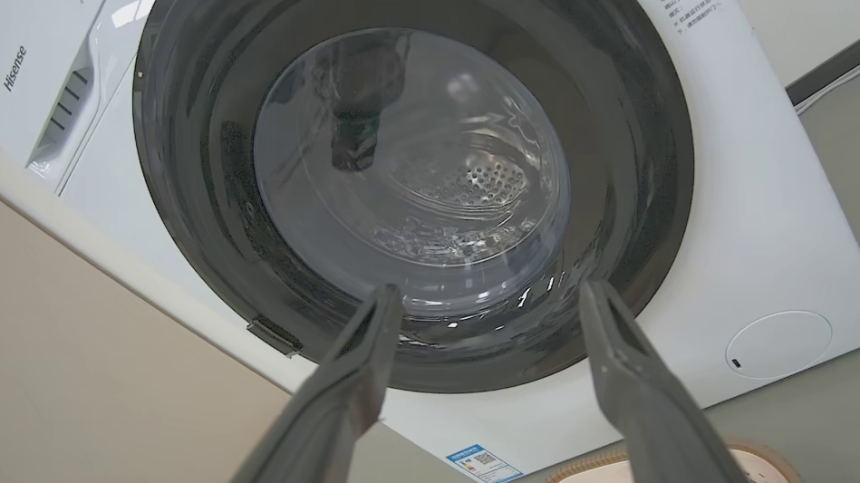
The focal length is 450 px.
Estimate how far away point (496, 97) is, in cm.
38.7
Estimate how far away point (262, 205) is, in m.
0.462
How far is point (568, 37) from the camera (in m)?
0.327
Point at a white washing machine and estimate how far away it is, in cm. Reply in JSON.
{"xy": [350, 91], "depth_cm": 39.8}
